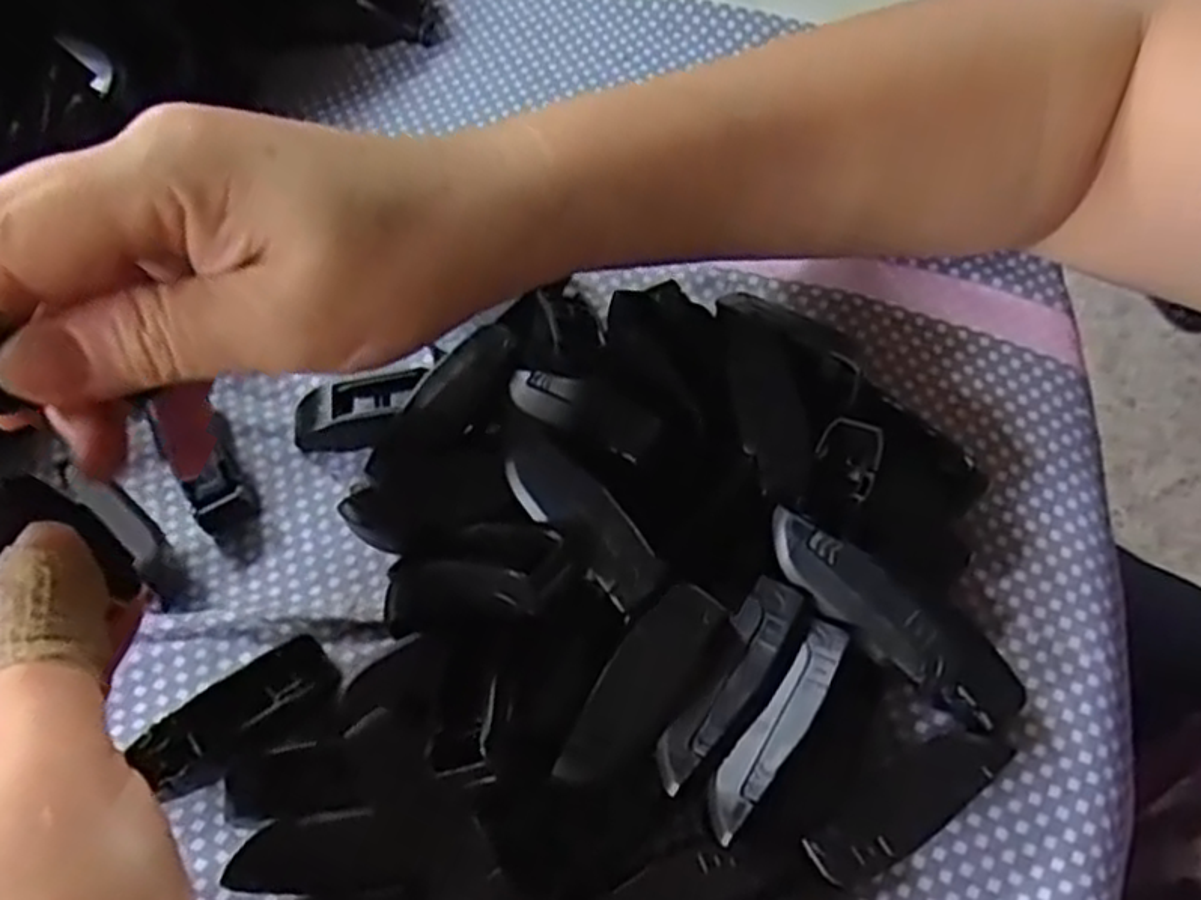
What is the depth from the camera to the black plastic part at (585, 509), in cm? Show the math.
Opposite edges: (511, 443), (654, 592)
Real size parallel to the image plane: about 4.9 cm
Size in the image = sqrt((654 - 511)^2 + (592 - 443)^2) = 207 px
Focal length: about 990 px
Distance from the camera = focal length * real size / size in the image = 990 * 4.9 / 207 = 23.4 cm
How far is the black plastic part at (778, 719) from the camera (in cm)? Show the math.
Opposite edges: (843, 629), (713, 831)
Real size parallel to the image plane: about 5.4 cm
Size in the image = sqrt((843 - 713)^2 + (831 - 629)^2) = 240 px
Distance from the camera = focal length * real size / size in the image = 990 * 5.4 / 240 = 22.3 cm
